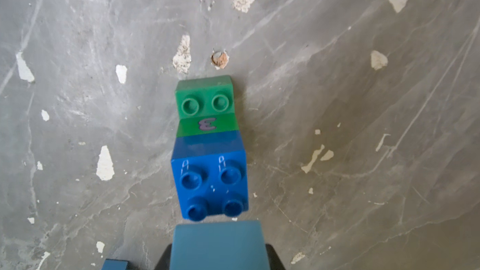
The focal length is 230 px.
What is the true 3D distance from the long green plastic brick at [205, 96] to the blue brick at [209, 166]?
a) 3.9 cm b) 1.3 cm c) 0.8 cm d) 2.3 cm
a) 3.9 cm
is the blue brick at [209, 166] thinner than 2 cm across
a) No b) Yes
a) No
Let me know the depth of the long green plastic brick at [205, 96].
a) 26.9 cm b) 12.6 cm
b) 12.6 cm
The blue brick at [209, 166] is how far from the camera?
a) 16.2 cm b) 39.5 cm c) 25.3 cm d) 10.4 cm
d) 10.4 cm
